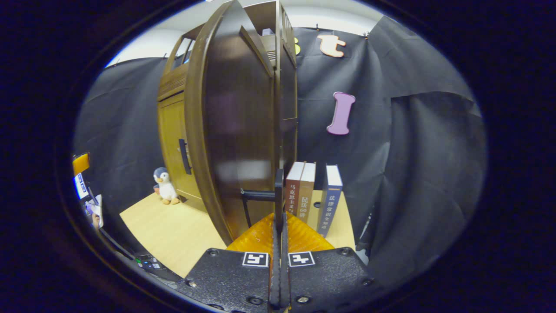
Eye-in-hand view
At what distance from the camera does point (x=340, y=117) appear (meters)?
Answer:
0.830 m
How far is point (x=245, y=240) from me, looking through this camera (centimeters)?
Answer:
8.5 cm
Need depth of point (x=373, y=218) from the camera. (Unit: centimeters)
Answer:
86.4 cm
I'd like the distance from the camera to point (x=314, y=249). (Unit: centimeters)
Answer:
7.0 cm
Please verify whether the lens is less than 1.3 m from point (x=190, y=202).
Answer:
yep
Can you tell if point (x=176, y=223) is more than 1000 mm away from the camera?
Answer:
nope
